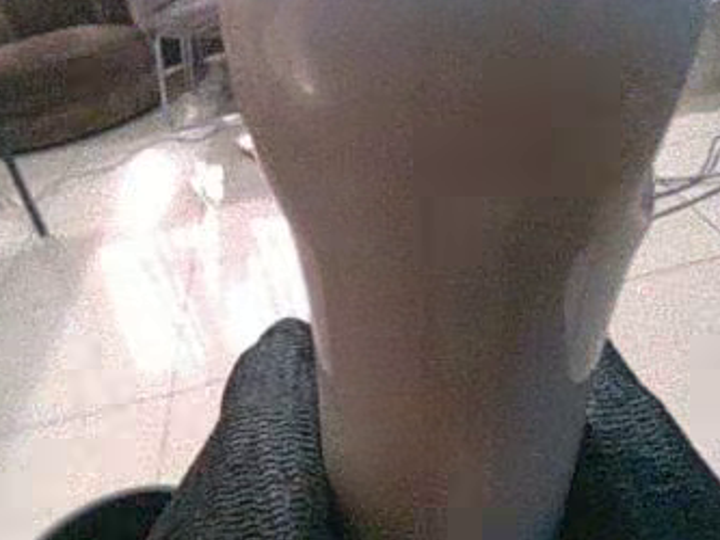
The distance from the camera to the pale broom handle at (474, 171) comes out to 66 mm.
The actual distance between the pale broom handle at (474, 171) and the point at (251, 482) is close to 28 mm.
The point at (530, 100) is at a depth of 64 mm.
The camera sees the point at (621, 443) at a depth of 72 mm.
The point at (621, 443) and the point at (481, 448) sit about 19 mm from each other.
